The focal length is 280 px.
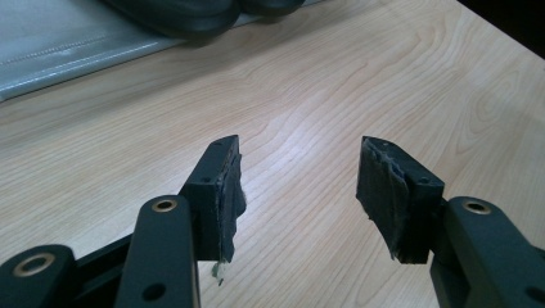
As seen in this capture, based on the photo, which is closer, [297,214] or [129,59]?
[297,214]

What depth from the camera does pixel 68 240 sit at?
14.4 centimetres

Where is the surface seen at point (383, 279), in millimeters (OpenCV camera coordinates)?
(72, 81, 179)

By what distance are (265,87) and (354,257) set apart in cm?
15.2

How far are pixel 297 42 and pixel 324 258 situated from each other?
21.8 cm

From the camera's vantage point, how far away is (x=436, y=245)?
0.075 meters

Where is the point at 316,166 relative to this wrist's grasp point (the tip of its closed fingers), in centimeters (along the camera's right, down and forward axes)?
(2.4, 0.7, 10.1)

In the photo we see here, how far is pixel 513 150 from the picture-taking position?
0.293 metres

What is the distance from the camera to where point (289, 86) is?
25.3cm

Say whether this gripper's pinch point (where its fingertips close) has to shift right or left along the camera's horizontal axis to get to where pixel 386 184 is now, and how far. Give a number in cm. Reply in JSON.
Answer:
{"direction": "right", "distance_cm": 2.5}

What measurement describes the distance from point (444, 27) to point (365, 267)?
15.84 inches

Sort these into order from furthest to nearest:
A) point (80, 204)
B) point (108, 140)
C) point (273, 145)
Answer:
point (273, 145) > point (108, 140) > point (80, 204)

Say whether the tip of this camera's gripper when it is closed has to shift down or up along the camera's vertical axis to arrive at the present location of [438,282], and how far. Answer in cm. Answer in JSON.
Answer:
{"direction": "down", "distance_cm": 3.1}

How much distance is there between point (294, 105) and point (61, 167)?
171 mm

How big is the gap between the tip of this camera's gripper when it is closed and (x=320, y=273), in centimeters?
9.4

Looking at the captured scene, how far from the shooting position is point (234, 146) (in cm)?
10.1

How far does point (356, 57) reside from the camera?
30.8 centimetres

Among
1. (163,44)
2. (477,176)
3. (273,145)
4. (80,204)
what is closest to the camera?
(80,204)

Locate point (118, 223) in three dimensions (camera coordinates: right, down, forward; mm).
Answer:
(-86, 39, 155)

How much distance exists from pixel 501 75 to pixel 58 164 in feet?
1.657

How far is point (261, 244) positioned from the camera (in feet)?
0.558

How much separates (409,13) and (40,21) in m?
0.439

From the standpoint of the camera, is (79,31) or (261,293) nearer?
(261,293)

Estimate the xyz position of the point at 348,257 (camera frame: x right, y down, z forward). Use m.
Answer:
(0.050, 0.067, 0.181)

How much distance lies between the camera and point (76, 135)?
17.5 cm

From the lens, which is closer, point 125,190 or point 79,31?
point 125,190

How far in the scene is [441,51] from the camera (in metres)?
0.370
